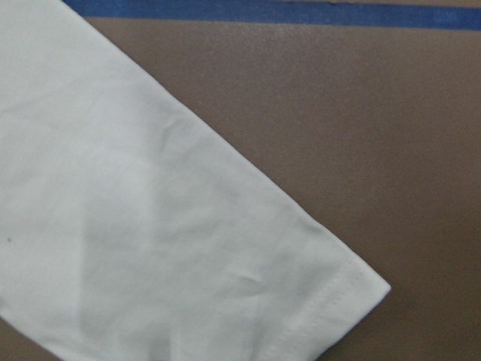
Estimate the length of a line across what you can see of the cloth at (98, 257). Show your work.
Physical size ≈ 12.8 cm
Opposite edges: (31, 337), (210, 128)
Size in pixels = √((210 − 31)² + (337 − 128)²) = 275 px
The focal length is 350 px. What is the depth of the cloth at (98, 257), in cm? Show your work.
Depth = focal length × physical size ÷ size in pixels = 350 × 12.8 ÷ 275 = 16.3 cm
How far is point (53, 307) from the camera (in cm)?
15.9
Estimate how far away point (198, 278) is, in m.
0.158
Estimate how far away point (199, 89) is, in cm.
15.8
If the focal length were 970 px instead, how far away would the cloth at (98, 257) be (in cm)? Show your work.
Depth = focal length × physical size ÷ size in pixels = 970 × 12.8 ÷ 275 = 45.1 cm
